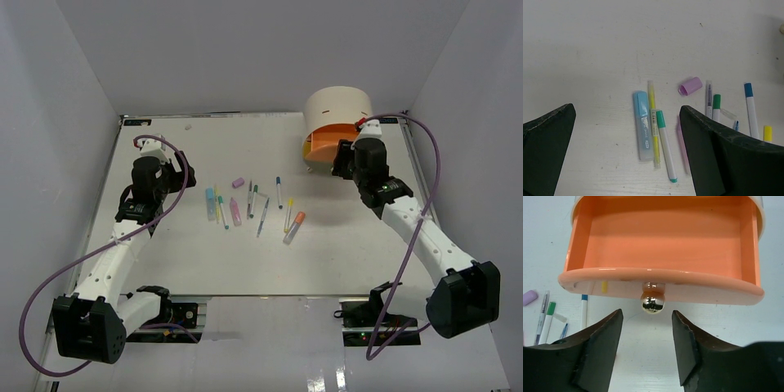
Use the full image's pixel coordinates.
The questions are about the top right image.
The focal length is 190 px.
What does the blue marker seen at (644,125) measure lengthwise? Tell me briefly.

Looks like 0.121 m.

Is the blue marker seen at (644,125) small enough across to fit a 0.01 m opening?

No.

